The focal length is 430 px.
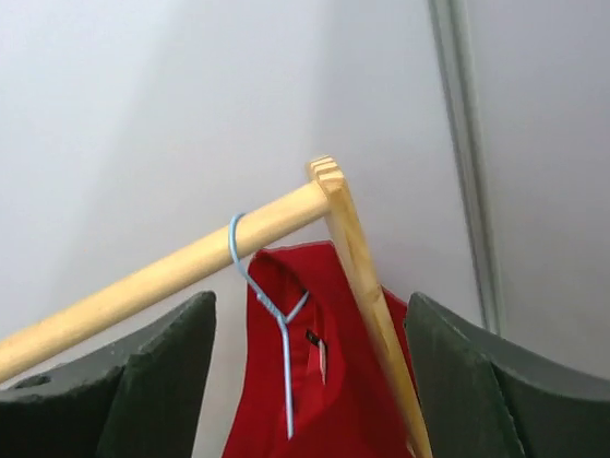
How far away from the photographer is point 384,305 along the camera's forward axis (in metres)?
0.382

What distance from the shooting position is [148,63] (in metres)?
0.470

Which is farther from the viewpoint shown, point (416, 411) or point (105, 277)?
point (105, 277)

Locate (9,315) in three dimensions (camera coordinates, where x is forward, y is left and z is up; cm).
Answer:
(54.1, 37.8, -11.0)

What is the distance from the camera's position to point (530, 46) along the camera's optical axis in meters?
0.434

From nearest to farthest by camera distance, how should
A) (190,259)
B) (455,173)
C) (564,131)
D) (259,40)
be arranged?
1. (190,259)
2. (564,131)
3. (259,40)
4. (455,173)

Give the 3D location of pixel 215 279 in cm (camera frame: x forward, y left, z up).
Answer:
(60.0, 12.5, -7.1)

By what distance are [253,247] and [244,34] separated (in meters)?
0.285

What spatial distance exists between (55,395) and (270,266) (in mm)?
429

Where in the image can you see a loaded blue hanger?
[267, 306]

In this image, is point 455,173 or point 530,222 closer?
point 530,222

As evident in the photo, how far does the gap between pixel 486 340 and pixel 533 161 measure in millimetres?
474

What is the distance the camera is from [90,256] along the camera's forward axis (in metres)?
0.537

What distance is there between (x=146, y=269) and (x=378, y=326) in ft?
0.686

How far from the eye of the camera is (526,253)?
1.956 ft

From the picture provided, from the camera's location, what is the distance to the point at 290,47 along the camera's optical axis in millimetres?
501

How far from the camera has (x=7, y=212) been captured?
492 millimetres

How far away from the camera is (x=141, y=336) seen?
0.104 metres
